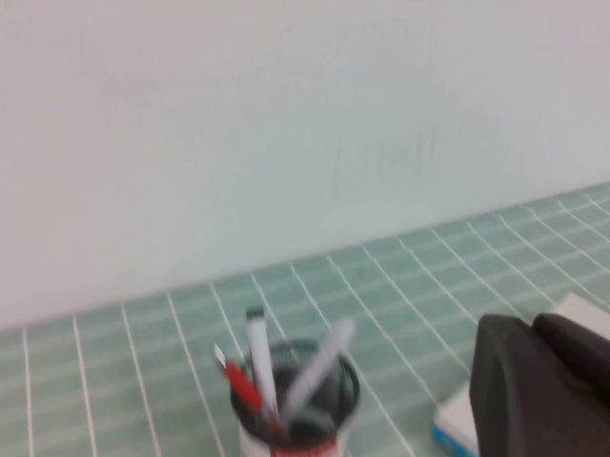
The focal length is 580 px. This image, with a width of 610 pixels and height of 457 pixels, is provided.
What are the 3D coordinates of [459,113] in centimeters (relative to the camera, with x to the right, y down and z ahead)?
(17.7, -13.5, 63.9)

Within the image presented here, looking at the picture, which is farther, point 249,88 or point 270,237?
point 270,237

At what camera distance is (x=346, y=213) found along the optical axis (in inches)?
26.17

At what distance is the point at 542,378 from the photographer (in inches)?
3.35

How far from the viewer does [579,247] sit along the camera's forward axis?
0.72m

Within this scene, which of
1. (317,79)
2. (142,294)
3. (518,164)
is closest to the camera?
(317,79)

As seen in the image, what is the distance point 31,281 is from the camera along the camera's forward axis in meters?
0.57

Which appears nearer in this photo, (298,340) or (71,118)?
(71,118)

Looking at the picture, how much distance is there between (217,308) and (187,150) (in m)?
0.18

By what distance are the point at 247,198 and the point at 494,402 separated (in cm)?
51.4

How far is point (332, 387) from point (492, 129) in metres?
0.40

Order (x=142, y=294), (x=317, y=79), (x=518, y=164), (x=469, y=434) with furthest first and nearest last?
(x=518, y=164) > (x=142, y=294) > (x=317, y=79) > (x=469, y=434)

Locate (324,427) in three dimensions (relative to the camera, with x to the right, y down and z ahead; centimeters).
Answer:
(1.8, 13.1, 39.8)

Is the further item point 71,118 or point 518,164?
point 518,164

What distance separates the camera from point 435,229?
29.23 inches

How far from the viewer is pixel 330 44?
20.66 inches

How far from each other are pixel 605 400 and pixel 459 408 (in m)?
0.43

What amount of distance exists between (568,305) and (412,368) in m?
0.16

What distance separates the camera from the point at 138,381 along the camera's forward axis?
1.770 feet

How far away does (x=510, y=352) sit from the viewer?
9.4 centimetres

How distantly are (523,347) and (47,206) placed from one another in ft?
1.65

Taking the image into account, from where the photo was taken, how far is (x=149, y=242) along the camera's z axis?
59.1 cm

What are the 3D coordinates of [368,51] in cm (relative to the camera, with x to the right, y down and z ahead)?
(6.5, -17.3, 54.5)
